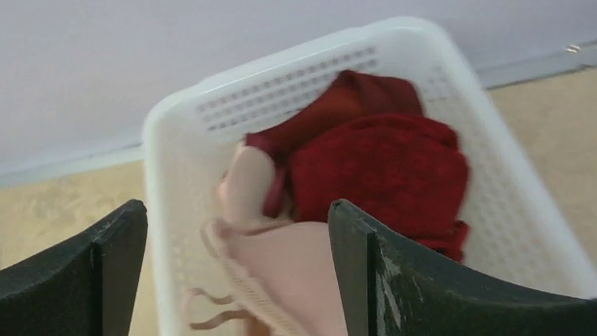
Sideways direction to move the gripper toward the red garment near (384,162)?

Right.

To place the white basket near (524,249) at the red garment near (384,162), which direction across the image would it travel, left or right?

Left.

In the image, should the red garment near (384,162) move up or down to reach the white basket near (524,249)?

Down.

